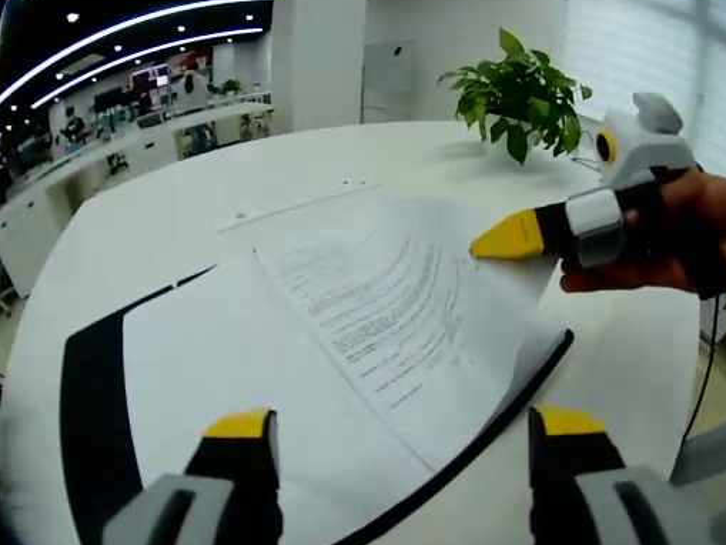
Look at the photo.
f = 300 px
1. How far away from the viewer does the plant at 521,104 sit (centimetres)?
approximately 58.1 centimetres
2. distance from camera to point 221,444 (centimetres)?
approximately 7.7 centimetres
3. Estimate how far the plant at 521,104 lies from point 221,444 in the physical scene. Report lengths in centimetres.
approximately 80.9 centimetres
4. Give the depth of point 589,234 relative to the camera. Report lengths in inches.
approximately 5.1 inches
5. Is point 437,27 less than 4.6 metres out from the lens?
yes
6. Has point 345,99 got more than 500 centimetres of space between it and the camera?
no
